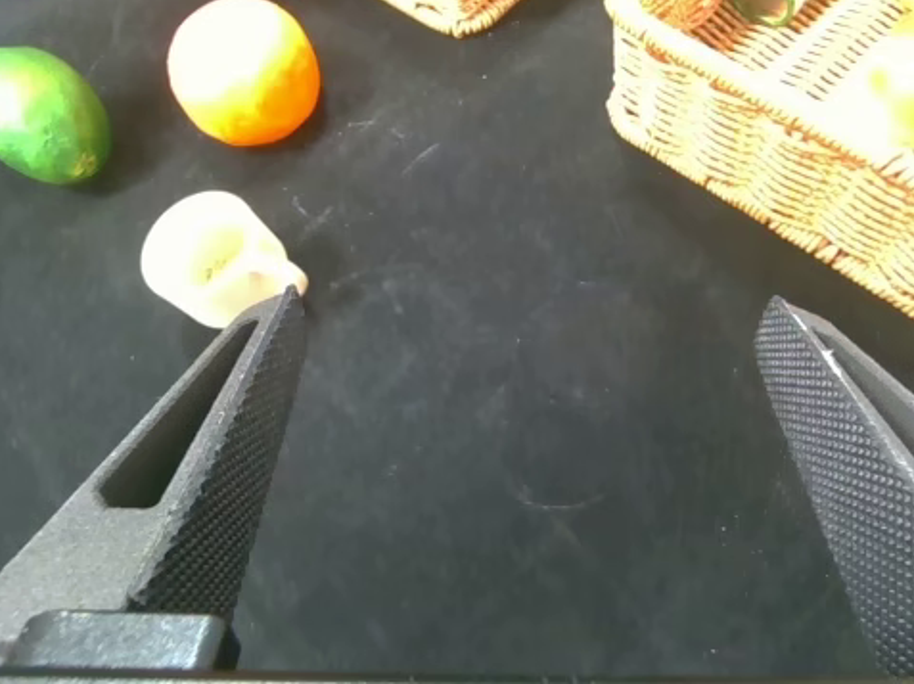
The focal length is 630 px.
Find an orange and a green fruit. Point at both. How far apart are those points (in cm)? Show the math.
Orange: at (244, 62), depth: about 29.9 cm
Green fruit: at (31, 106), depth: about 31.5 cm
Difference in the image plane: about 11.7 cm
Depth difference = 31.5 - 29.9 = 1.6 cm
Straight-line distance = sqrt(difference in the image plane^2 + depth difference^2) = sqrt(11.7^2 + 1.6^2) = 11.8 cm
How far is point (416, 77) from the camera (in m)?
0.337
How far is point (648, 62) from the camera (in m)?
0.248
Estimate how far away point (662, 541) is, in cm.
23.0
